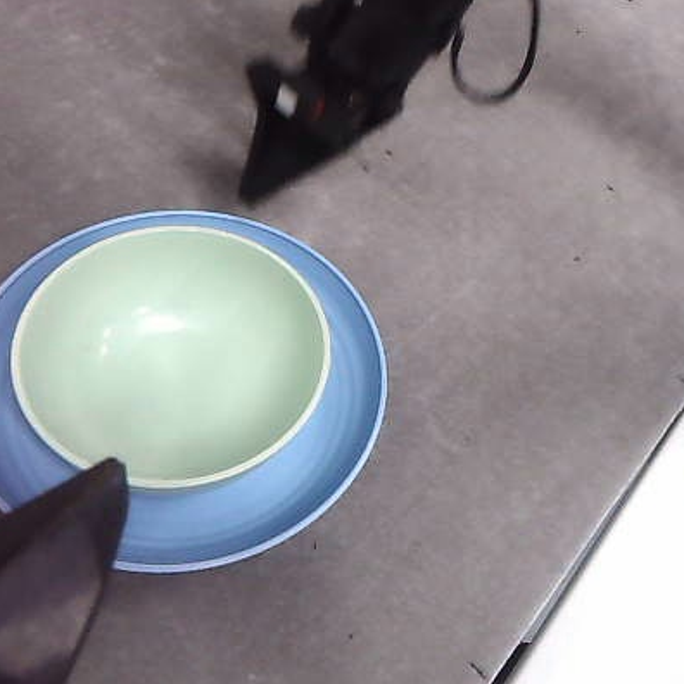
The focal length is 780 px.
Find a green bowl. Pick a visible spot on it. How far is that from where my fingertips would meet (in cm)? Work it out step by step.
Where the fingertips would meet: at (426, 476), depth ≈ 12.3 cm
Green bowl: at (170, 351), depth ≈ 37.0 cm
Forward = object depth - fingertip depth = 37.0 - 12.3 = 24.7 cm
Right of the fingertips ≈ -11.9 cm
Down from the fingertips ≈ 0.0 cm
Total distance = √(forward² + right² + down²) = √(24.7² + (-11.9)² + 0.0²) = 27.4 cm
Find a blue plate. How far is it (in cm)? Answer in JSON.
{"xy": [330, 432], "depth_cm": 34.9}
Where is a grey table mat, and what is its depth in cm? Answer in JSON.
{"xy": [581, 218], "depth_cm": 54.4}
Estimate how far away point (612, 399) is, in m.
0.46
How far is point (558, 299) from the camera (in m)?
0.50
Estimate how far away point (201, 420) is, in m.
0.36
